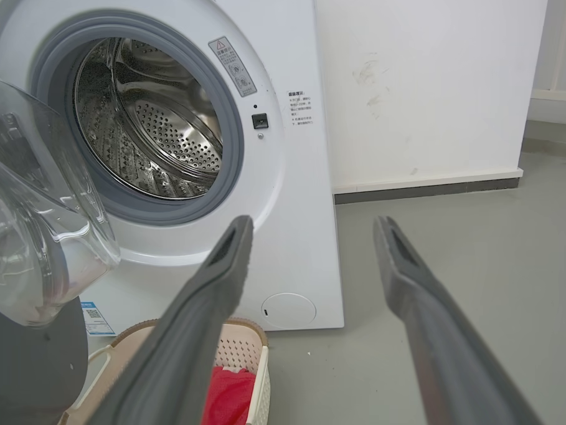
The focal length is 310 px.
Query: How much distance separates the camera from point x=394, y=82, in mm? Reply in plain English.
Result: Along the camera's viewing axis, point x=394, y=82 is 939 millimetres out.
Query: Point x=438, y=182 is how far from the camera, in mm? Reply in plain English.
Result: Measured from the camera, point x=438, y=182 is 1062 millimetres away.
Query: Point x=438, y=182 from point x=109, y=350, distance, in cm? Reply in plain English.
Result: Going straight from point x=438, y=182 to point x=109, y=350 covers 105.5 centimetres.
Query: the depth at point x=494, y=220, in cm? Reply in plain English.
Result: Point x=494, y=220 has a depth from the camera of 91.8 centimetres.
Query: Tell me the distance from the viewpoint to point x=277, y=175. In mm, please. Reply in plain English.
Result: From the viewpoint of this photo, point x=277, y=175 is 505 millimetres away.
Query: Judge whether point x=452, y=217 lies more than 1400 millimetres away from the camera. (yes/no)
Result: no
